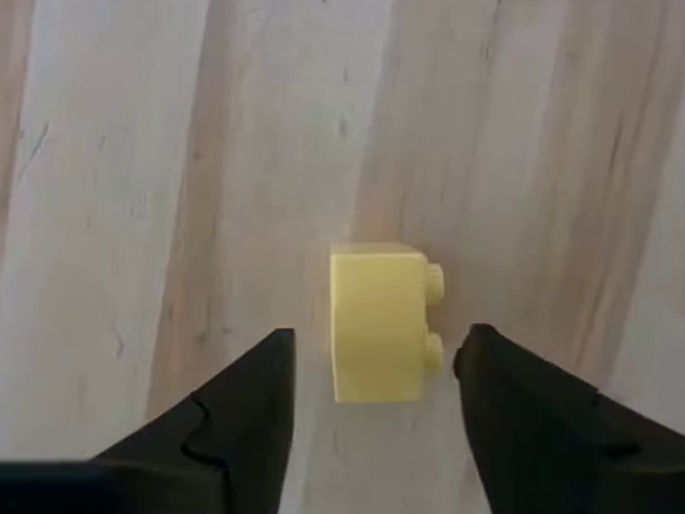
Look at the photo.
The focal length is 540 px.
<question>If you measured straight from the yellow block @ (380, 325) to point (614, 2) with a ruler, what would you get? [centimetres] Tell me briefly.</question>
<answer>Close to 10.4 centimeters.</answer>
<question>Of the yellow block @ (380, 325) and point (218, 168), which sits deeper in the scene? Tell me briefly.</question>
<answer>Point (218, 168), by depth.</answer>
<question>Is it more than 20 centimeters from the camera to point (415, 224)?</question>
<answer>no</answer>
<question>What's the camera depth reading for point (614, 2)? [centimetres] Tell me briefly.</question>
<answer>Looks like 13.8 centimeters.</answer>
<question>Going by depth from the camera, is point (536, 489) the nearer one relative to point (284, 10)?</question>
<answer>yes</answer>
